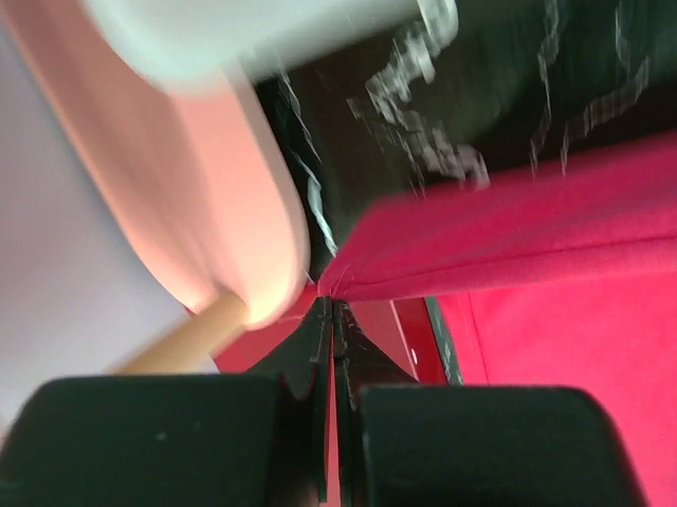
Query: What's the depth to the spot at pixel (640,63)? Use centimetres.
Result: Approximately 14.8 centimetres.
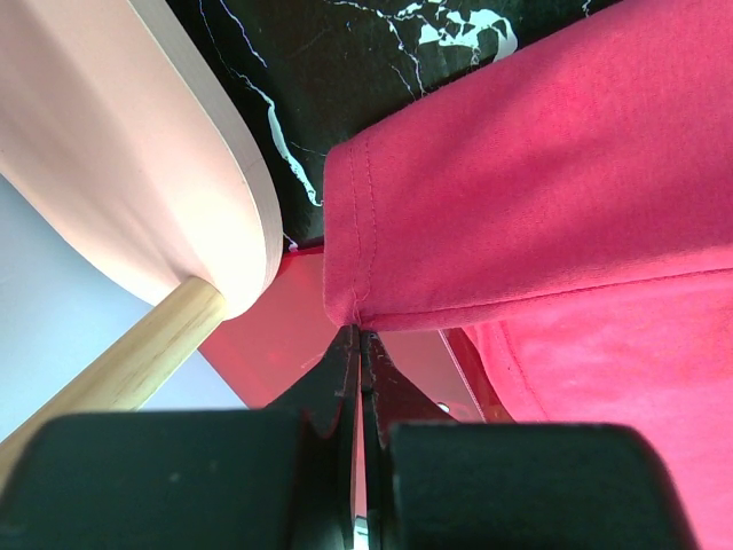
Query: What's the depth to the spot at pixel (99,405)? Use centimetres.
Result: Approximately 18.8 centimetres.
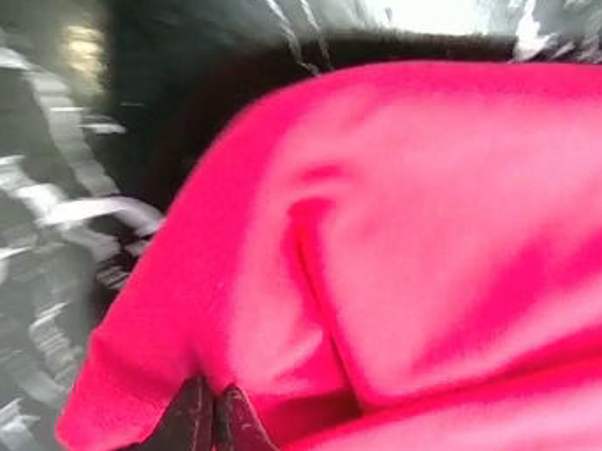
Query: What's the depth to the spot at pixel (479,337)? Use centimetres.
Result: Approximately 14.6 centimetres.
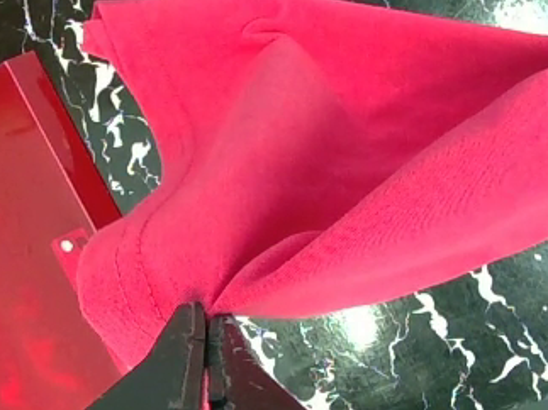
Query: What's the depth to the spot at pixel (109,66)? Use centimetres.
Result: Approximately 37.8 centimetres.
